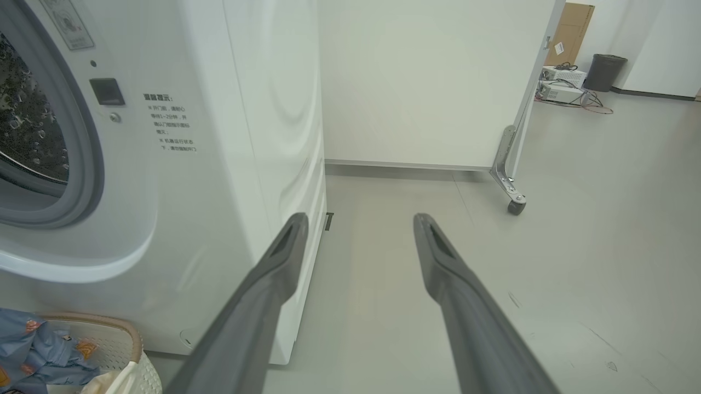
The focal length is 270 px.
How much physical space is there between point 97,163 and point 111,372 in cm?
34.8

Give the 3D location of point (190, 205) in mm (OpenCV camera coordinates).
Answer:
(-142, -12, 240)

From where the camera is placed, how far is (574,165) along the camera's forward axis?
110.7 centimetres

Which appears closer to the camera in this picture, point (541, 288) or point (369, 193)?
point (541, 288)

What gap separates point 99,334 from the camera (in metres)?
0.382

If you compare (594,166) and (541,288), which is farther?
(594,166)

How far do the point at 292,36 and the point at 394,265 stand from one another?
1.640 ft

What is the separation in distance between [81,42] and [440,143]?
84.3 cm

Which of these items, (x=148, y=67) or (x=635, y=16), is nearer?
(x=148, y=67)

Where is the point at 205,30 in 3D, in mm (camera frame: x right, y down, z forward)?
(-94, -124, 173)

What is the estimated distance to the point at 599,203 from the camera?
2.877 ft

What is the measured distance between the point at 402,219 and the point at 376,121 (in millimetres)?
312

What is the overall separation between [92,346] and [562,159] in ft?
5.236

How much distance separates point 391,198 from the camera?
2.901 feet

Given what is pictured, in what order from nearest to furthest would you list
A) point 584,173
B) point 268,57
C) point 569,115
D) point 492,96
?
point 268,57 < point 492,96 < point 584,173 < point 569,115

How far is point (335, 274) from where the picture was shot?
2.057 ft

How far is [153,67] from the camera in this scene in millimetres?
173

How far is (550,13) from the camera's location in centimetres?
62.7

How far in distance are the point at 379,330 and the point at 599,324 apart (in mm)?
450

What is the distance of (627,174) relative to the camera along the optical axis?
106.1cm

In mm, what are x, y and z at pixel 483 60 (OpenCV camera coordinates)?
(360, -425, 709)

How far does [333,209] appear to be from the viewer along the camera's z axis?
83.6 centimetres

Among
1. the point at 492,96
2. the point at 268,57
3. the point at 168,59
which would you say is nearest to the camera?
the point at 168,59
